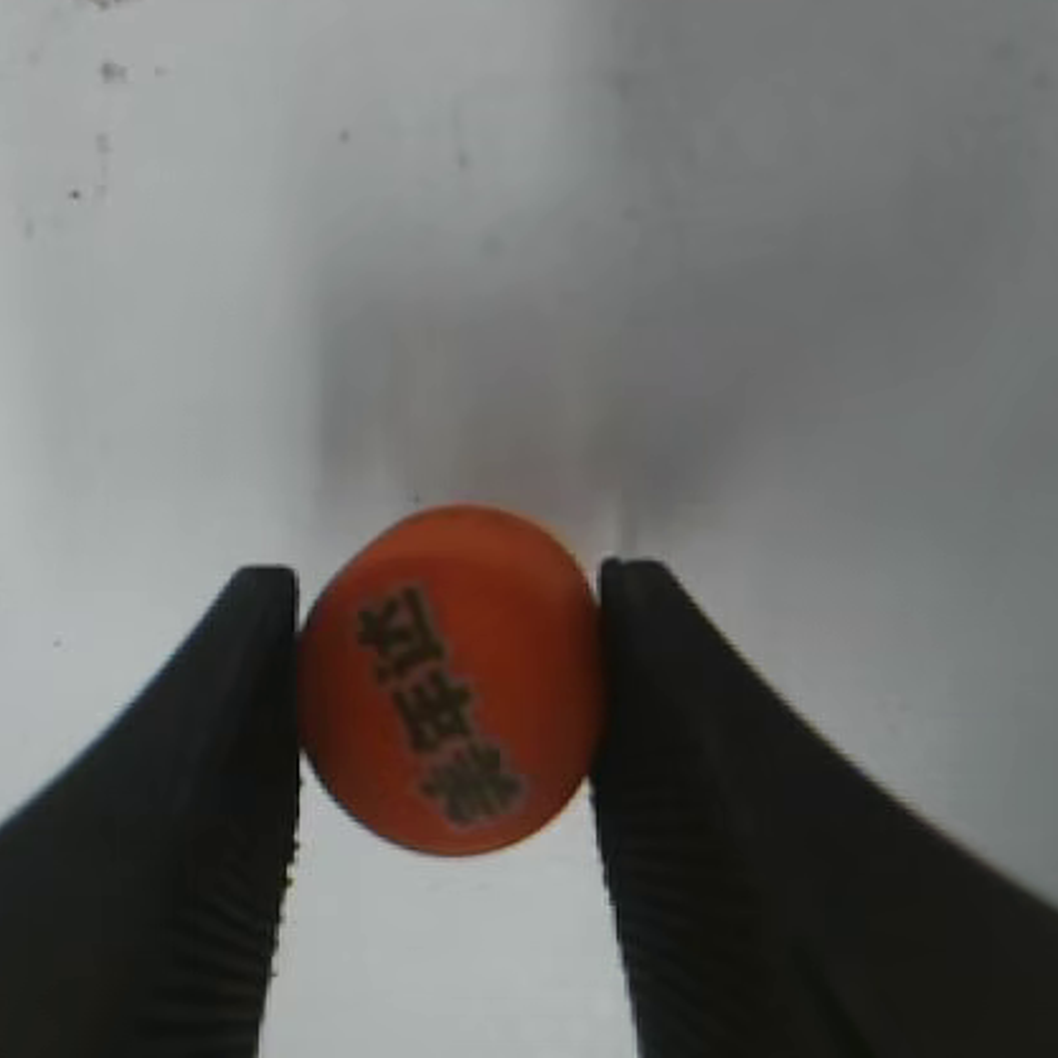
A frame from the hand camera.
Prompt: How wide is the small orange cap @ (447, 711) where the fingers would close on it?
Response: around 1.0 in

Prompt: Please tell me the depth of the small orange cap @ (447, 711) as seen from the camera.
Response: around 4.2 in

